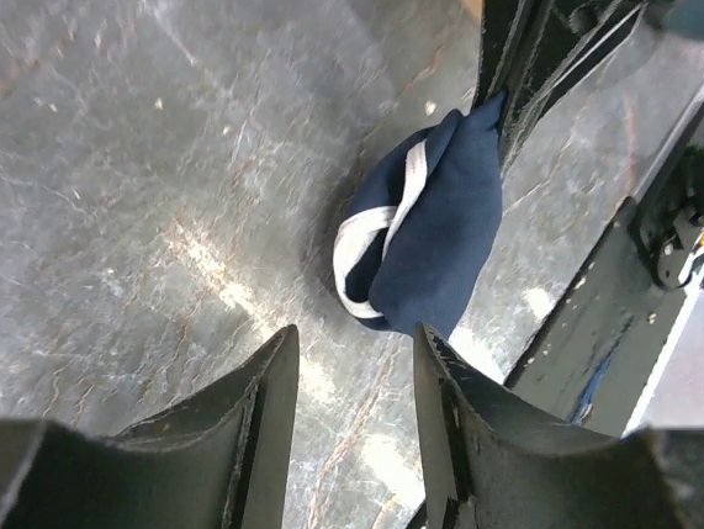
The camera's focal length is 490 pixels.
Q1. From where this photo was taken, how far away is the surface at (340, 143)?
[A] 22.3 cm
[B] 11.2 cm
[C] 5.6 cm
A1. A

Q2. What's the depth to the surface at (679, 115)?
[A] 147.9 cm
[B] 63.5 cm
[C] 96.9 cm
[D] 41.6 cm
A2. D

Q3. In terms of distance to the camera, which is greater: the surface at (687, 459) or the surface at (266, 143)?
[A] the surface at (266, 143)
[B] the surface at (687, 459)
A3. A

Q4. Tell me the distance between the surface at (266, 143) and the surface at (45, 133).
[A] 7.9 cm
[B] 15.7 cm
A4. A

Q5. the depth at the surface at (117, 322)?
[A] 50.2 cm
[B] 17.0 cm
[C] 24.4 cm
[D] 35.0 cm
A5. B

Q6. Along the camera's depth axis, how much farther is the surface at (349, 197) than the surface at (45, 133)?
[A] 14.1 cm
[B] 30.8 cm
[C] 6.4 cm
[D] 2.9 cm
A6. C

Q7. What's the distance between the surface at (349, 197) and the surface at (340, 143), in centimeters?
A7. 2.5 cm

